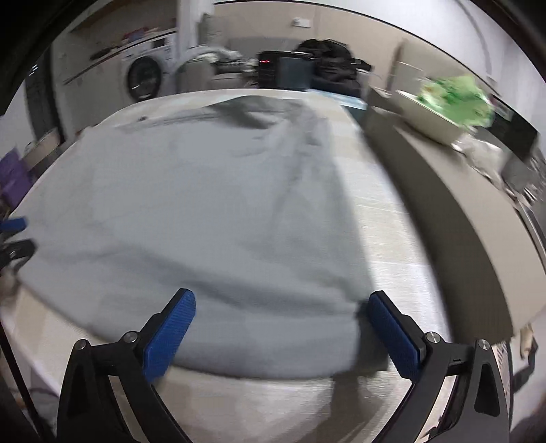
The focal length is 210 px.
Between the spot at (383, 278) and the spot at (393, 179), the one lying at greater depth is the spot at (393, 179).
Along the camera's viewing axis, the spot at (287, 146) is 188 millimeters out.
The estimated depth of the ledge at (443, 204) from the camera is 134 millimeters.
